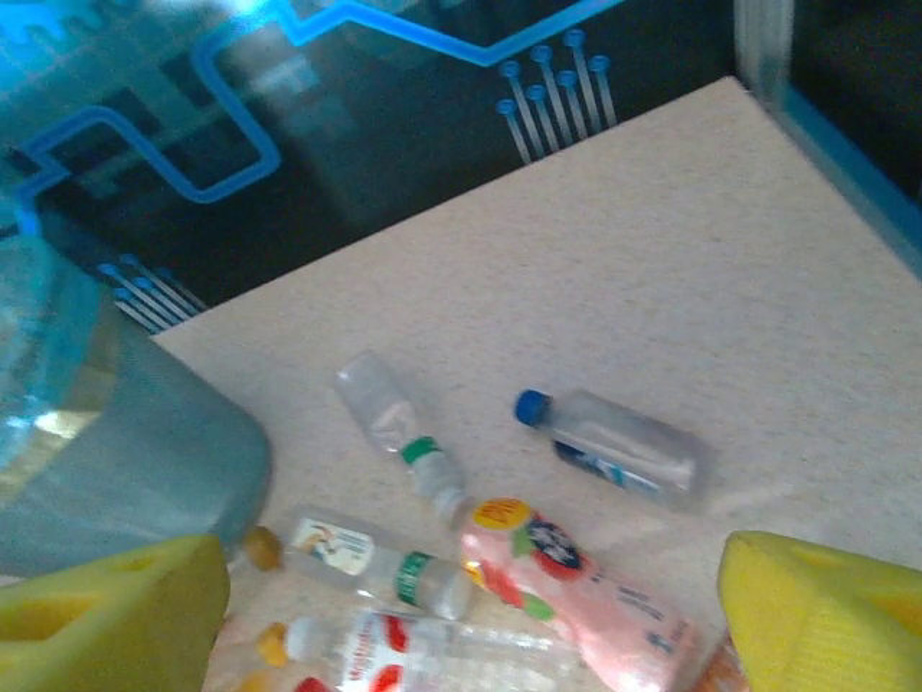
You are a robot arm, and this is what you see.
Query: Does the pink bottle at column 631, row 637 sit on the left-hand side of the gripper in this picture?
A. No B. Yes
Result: A
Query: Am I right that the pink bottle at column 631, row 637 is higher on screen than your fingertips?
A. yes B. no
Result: B
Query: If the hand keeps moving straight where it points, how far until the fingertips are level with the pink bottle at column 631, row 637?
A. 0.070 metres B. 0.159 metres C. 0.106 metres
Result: B
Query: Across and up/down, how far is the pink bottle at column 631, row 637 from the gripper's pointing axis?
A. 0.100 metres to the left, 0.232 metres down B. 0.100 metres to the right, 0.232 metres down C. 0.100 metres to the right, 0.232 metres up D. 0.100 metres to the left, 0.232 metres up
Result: B
